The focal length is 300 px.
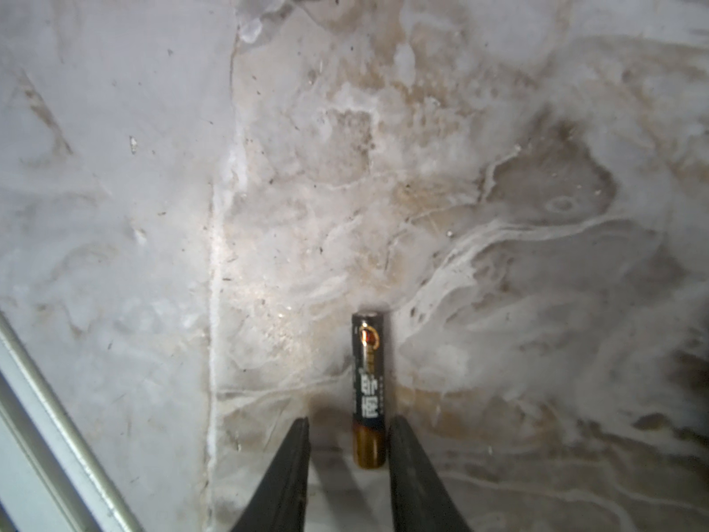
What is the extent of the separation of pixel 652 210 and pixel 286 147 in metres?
0.11

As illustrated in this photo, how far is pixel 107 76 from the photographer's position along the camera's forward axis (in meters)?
0.11

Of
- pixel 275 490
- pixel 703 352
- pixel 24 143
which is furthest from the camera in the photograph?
pixel 24 143

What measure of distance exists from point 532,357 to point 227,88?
130 mm

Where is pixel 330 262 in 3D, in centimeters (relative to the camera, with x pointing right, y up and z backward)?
(-0.8, 0.1, -9.9)

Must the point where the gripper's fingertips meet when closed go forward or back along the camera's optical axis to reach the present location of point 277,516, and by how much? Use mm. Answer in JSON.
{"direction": "back", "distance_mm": 35}

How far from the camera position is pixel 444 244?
0.315 ft

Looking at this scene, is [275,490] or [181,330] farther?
[181,330]

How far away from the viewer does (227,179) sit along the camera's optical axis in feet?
0.34

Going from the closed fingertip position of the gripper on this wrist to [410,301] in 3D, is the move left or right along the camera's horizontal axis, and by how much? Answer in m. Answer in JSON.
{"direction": "right", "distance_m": 0.021}

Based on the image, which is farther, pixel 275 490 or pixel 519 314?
pixel 519 314

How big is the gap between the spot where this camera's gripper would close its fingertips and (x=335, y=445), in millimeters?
9

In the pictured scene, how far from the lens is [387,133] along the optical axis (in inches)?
3.83

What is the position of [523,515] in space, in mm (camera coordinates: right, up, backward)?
(53, -72, -95)

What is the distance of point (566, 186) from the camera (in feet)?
0.30

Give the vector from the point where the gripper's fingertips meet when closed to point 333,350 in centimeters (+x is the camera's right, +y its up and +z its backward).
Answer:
(-0.4, 2.3, -0.5)

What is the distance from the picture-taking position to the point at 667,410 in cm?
9.1

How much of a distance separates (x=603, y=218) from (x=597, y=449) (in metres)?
0.07

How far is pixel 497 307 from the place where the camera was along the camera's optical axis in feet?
0.31

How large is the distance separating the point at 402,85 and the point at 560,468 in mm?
123

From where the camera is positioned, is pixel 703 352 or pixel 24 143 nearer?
pixel 703 352

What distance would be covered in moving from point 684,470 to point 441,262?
90 millimetres

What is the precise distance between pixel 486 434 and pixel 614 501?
1.60 inches

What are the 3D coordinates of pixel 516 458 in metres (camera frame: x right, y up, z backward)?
(0.050, -0.056, -0.095)

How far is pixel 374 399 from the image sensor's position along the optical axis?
0.09 m

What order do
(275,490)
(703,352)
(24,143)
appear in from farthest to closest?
(24,143)
(703,352)
(275,490)

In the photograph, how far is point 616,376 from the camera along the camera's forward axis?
0.09 m
